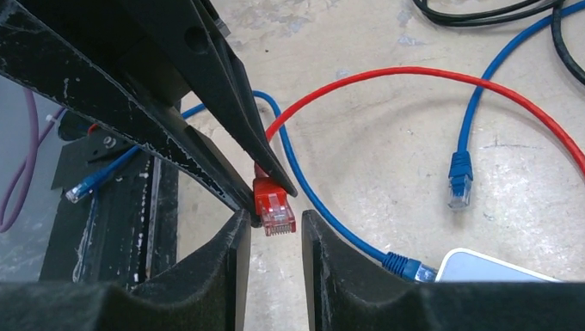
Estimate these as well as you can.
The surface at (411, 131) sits 31 cm from the camera.
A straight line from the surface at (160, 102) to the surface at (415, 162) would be 20 cm long.
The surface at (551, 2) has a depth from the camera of 31 cm.
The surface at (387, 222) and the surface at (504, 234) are 7 cm apart.
